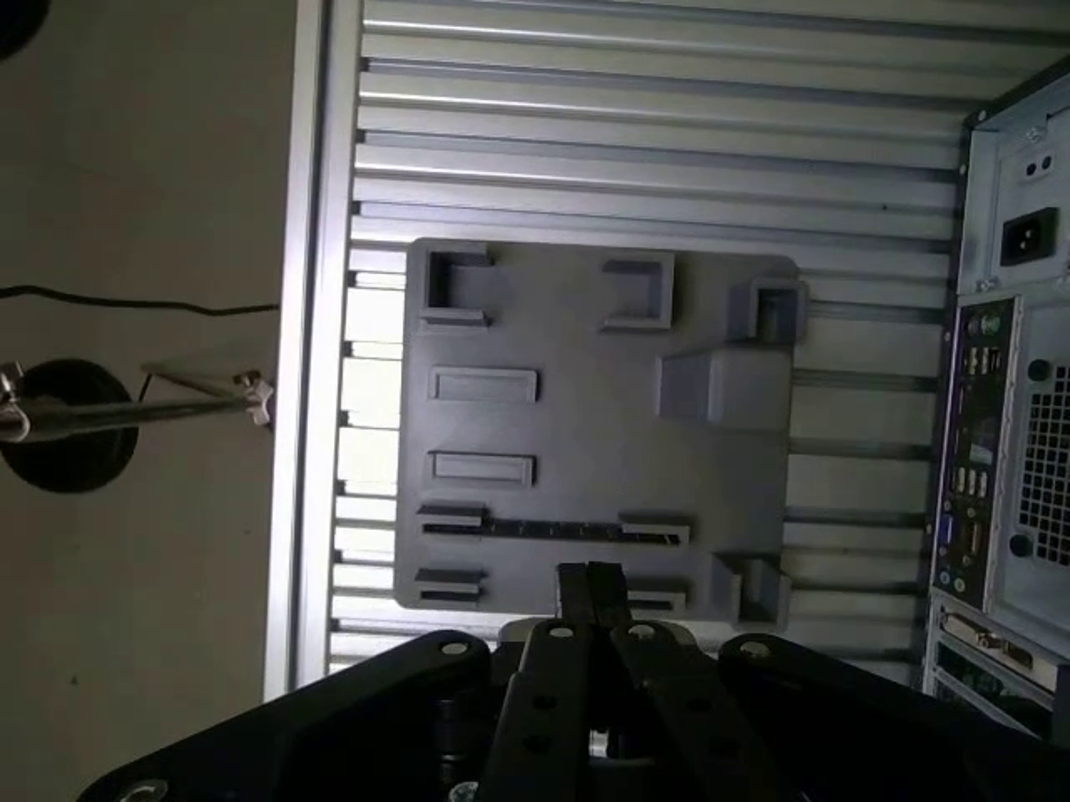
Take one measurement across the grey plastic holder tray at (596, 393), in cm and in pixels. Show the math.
Real span ≈ 21.5 cm
Edges: (401, 422), (787, 443)
Apparent span = √((787 − 401)² + (443 − 422)²) = 387 px
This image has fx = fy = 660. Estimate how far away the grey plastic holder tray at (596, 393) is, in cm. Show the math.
Depth = focal length × real span ÷ apparent span = 660 × 21.5 ÷ 387 = 36.7 cm
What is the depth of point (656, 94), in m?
0.36
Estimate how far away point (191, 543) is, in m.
1.13
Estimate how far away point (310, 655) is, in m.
0.38
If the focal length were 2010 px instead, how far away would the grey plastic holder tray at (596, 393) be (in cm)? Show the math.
Depth = focal length × real span ÷ apparent span = 2010 × 21.5 ÷ 387 = 111.7 cm
